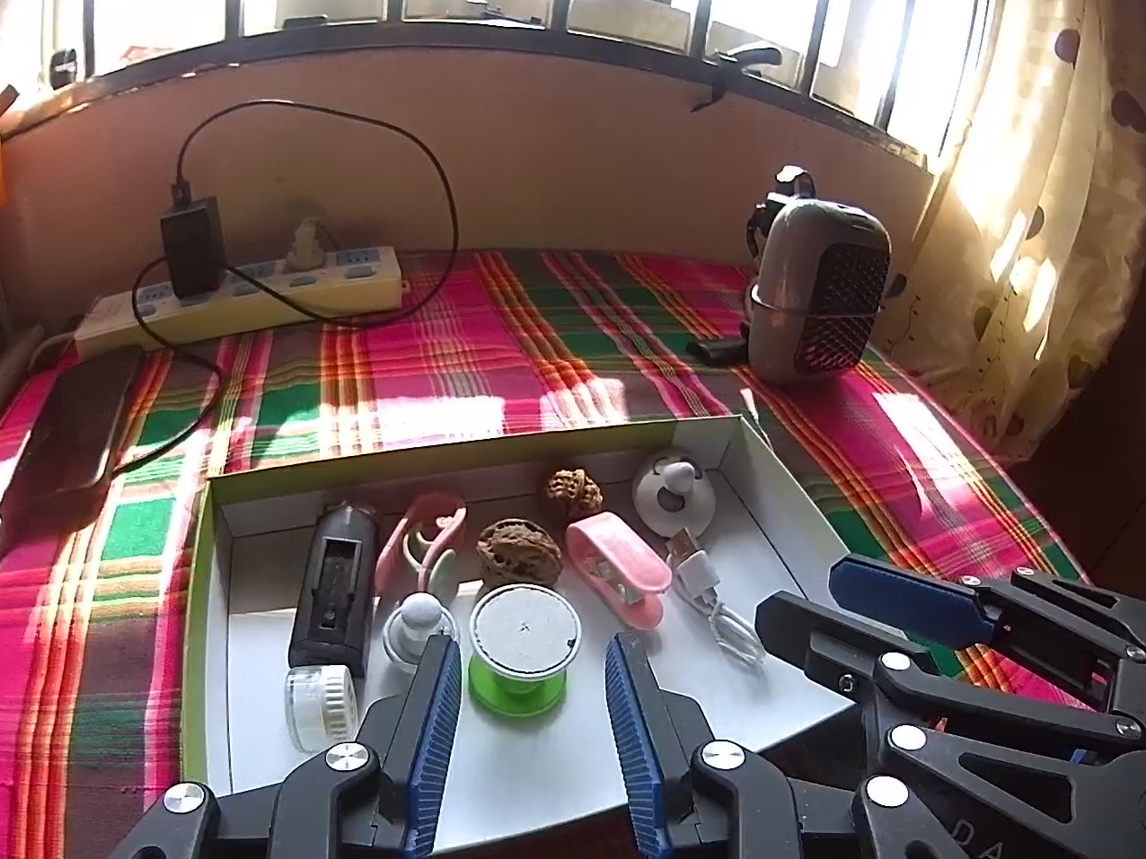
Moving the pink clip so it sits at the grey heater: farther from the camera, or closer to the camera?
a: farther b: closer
a
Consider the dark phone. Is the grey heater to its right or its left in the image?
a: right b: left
a
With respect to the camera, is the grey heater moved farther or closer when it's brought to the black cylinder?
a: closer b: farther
a
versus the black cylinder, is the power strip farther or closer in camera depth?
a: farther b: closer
a
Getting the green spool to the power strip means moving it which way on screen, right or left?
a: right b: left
b
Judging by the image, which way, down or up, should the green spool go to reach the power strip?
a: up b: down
a
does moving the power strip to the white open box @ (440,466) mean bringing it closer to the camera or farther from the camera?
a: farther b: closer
b
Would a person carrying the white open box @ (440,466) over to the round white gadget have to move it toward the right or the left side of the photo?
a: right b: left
a
